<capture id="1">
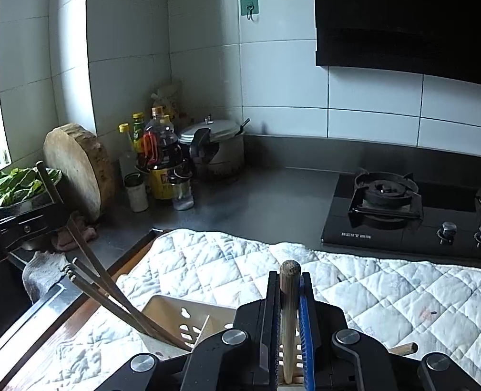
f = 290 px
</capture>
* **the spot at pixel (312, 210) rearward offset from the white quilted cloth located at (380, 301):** 0.358 m
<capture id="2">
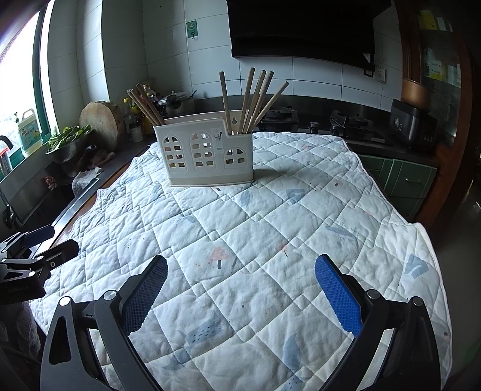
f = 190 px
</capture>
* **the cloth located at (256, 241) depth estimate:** 0.266 m
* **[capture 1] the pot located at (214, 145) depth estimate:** 0.928 m
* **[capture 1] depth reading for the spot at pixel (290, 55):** 0.940 m
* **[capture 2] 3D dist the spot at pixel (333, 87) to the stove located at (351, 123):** 0.359 m
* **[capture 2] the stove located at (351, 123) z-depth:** 0.753 m
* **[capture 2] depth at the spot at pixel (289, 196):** 0.342 m
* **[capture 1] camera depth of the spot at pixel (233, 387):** 0.068 m
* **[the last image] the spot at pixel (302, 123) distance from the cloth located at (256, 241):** 0.804 m
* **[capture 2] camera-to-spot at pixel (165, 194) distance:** 0.379 m
